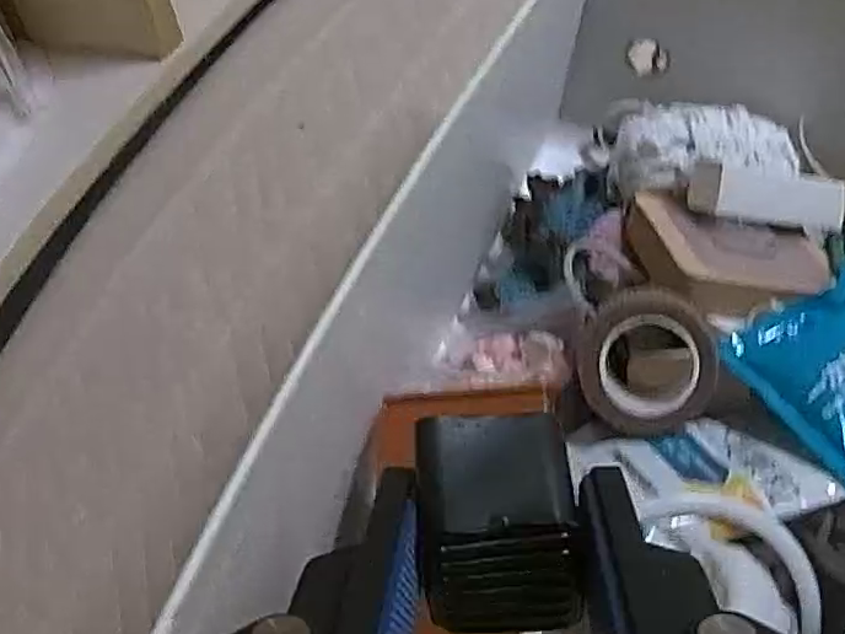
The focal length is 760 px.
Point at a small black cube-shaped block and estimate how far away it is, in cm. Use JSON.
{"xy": [499, 510], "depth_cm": 10.5}
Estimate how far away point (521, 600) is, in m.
0.11
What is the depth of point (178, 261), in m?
0.32
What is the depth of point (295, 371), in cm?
13.4
